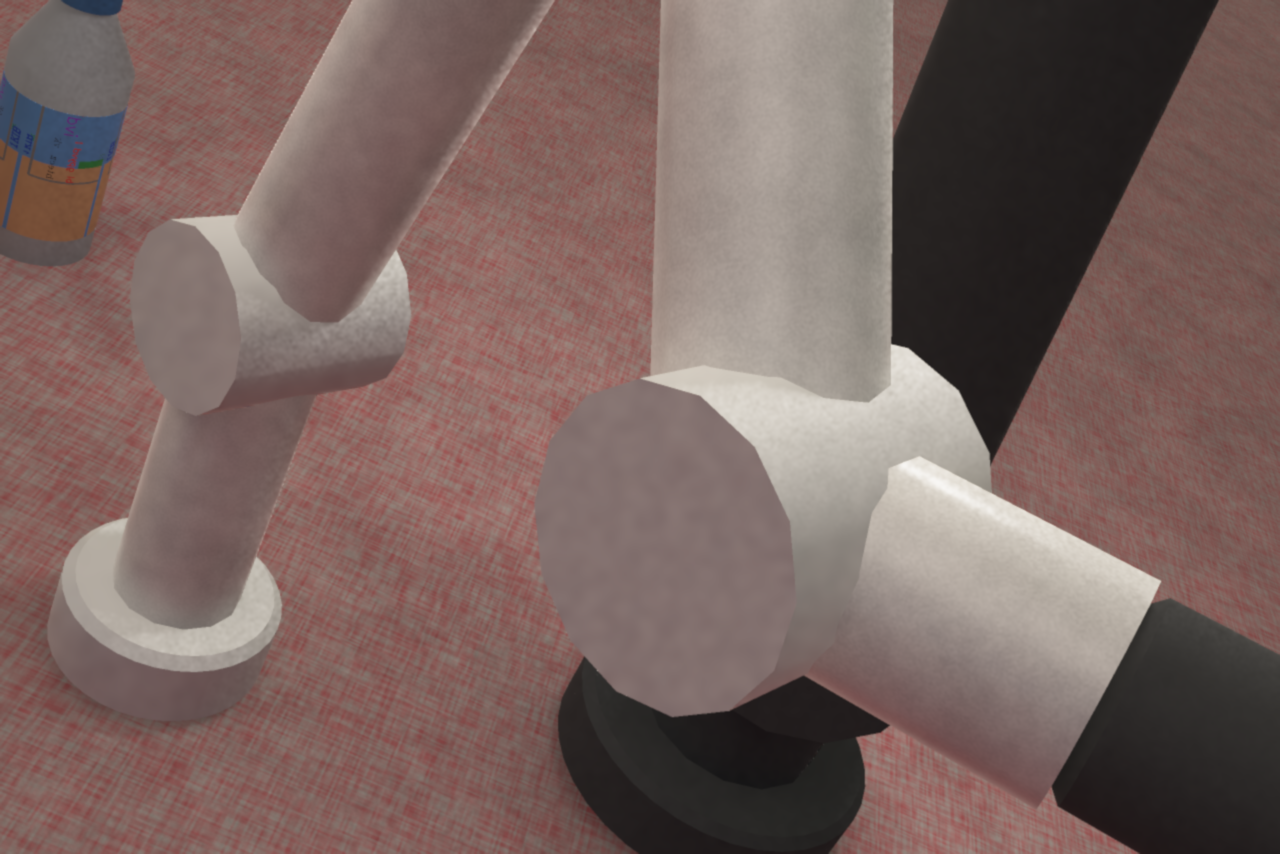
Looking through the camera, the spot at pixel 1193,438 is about 1177 millimetres away.
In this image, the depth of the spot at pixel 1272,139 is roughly 2087 millimetres.
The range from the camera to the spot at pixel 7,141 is 721 millimetres.
